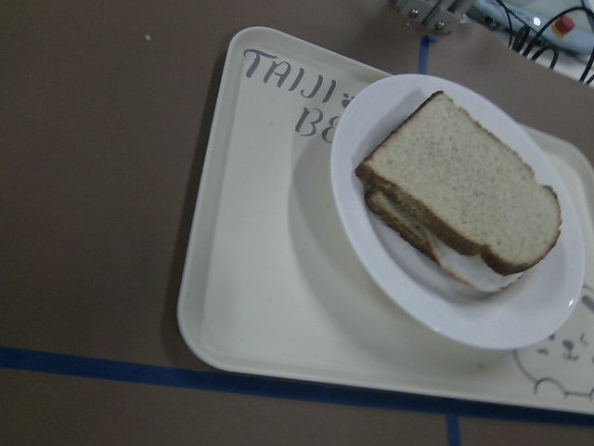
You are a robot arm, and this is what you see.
<question>Which is more close to camera, the spot at x=564, y=38 or the spot at x=536, y=227?
Options: the spot at x=536, y=227 | the spot at x=564, y=38</question>
<answer>the spot at x=536, y=227</answer>
<question>In this image, which is closer: the spot at x=24, y=311 or the spot at x=392, y=286?
Options: the spot at x=24, y=311 | the spot at x=392, y=286</question>
<answer>the spot at x=24, y=311</answer>
<question>Now find how far the spot at x=313, y=294 is from the spot at x=392, y=286.
Options: 52 millimeters | 26 millimeters | 104 millimeters</question>
<answer>52 millimeters</answer>
<question>What is the distance between the camera and the spot at x=313, y=294?
Options: 285 millimeters | 146 millimeters | 75 millimeters</question>
<answer>285 millimeters</answer>
